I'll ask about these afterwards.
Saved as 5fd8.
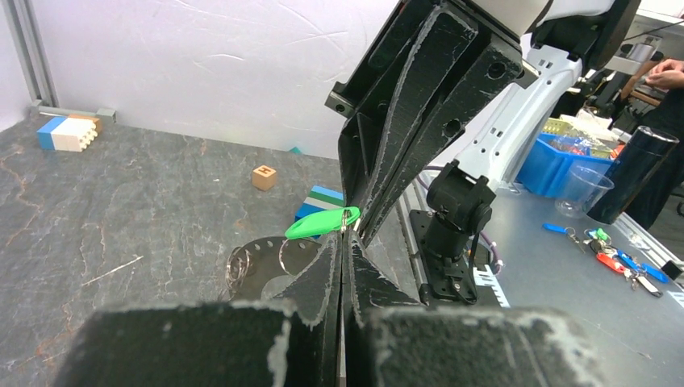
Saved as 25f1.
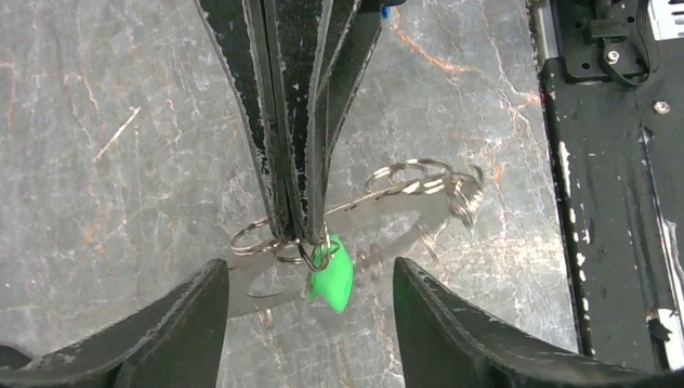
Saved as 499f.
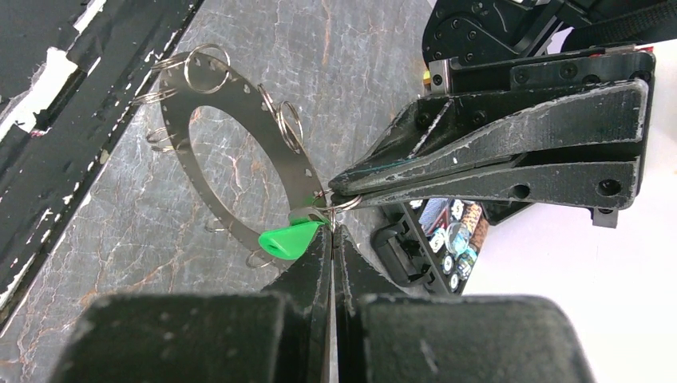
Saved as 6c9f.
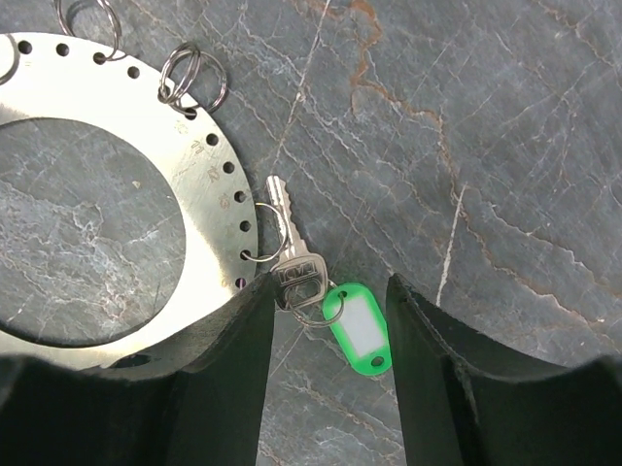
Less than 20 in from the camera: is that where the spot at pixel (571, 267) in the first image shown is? No.
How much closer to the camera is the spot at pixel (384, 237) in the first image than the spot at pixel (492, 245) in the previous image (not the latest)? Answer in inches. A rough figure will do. 8 in.
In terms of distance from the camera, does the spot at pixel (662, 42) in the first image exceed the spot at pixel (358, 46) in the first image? Yes.
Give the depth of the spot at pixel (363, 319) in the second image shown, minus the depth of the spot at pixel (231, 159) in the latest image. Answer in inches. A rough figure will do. 8 in.
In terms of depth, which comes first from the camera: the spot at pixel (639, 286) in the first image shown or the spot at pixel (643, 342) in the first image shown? The spot at pixel (643, 342) in the first image shown.
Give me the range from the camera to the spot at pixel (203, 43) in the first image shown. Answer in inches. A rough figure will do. 26 in.
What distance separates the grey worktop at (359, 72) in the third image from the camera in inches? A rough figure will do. 21 in.
